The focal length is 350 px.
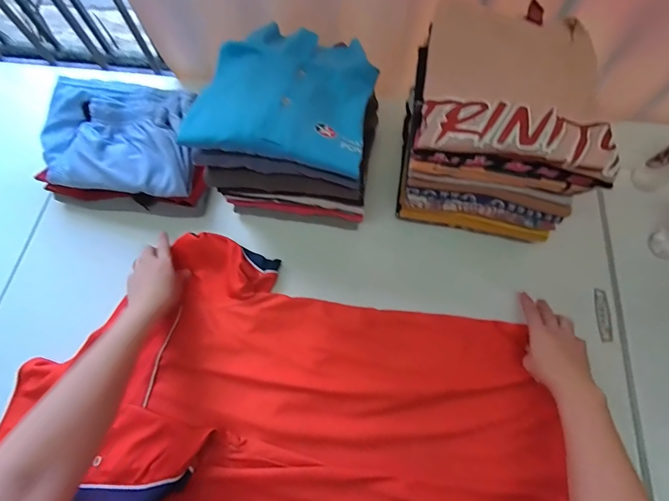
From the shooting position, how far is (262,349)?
0.499m

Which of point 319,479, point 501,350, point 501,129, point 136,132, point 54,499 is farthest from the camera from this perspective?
point 136,132

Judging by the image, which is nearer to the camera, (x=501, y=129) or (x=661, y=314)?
(x=501, y=129)

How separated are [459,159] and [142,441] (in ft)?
1.703

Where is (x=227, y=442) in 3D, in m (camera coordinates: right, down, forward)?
(-0.135, 0.242, 0.443)

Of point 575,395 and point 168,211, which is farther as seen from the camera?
point 168,211

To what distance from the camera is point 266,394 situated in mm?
478

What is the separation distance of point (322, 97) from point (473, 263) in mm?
330

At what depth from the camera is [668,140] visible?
0.552m

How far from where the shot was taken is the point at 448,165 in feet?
1.329

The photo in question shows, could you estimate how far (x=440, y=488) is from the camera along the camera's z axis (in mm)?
435

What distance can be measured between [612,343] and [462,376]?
221 mm

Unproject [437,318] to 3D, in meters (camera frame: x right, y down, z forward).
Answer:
(0.151, 0.100, 0.514)

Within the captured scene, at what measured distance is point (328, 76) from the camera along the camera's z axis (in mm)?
457

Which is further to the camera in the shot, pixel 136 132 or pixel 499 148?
pixel 136 132

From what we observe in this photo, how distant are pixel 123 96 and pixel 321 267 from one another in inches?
16.66

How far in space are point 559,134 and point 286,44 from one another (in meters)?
0.357

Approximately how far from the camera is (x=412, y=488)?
1.433 feet

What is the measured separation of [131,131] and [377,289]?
45.7 centimetres

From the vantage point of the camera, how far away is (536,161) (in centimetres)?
36.5

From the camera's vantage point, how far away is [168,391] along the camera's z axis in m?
0.481

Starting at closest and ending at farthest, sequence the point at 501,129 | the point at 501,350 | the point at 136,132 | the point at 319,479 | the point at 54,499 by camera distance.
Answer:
the point at 54,499
the point at 501,129
the point at 319,479
the point at 501,350
the point at 136,132

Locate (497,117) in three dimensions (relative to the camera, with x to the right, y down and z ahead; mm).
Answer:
(167, -136, 360)
